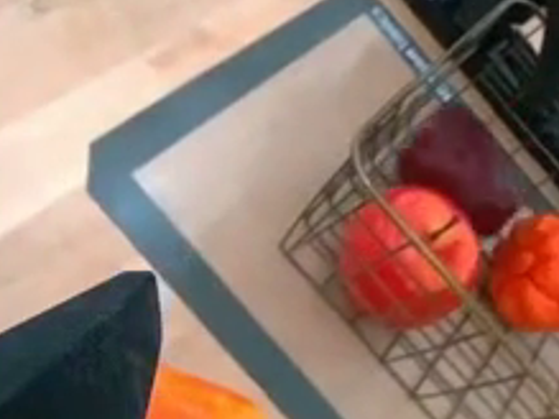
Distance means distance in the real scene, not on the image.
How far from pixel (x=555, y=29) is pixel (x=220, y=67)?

207 mm.

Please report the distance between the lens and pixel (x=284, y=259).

489 mm.

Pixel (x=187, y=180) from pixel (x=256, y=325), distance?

91 mm.

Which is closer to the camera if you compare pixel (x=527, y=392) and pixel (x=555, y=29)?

Pixel (x=555, y=29).

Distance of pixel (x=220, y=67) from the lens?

526 mm.

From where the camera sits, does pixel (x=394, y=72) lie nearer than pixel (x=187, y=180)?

No.

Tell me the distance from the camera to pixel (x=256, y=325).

464 mm.

